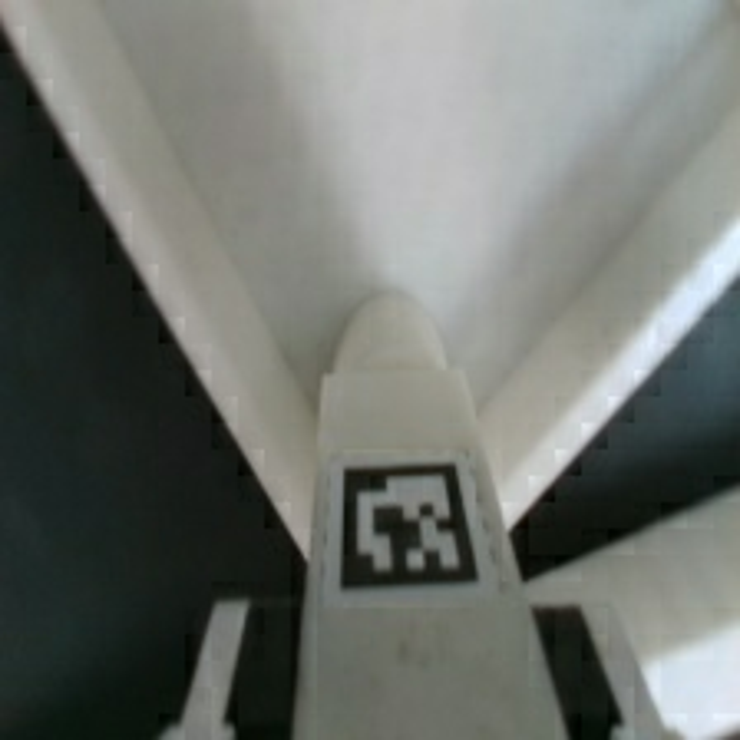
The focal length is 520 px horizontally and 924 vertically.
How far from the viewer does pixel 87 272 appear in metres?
0.142

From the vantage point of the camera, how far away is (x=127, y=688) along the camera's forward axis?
173 mm

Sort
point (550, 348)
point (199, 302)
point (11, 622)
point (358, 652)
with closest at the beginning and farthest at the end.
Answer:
point (358, 652)
point (199, 302)
point (550, 348)
point (11, 622)

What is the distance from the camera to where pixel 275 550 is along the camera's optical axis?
162 mm

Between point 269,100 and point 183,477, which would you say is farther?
point 183,477

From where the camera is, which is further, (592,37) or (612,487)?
(612,487)

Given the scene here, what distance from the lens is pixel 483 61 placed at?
129 millimetres

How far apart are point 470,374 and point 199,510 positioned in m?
0.084

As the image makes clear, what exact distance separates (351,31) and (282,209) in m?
0.031

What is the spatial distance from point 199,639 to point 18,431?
6.4 cm

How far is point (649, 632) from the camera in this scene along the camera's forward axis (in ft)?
0.448

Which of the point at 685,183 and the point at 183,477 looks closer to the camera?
the point at 685,183

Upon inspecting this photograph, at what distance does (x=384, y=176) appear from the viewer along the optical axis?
0.135 metres

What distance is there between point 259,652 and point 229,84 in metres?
0.086

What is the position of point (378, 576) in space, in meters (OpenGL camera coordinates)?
(0.000, -0.017, -0.073)

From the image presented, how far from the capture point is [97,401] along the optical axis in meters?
0.151

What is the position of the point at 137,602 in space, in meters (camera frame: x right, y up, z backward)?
(-0.075, -0.042, -0.166)

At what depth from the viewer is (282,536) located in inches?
6.32

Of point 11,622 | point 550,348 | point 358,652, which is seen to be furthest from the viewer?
point 11,622

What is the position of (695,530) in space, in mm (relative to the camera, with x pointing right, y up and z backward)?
(90, -26, -147)

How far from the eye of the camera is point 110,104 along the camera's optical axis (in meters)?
0.119

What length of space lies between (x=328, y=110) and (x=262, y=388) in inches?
1.68

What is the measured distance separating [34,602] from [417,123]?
0.478 feet
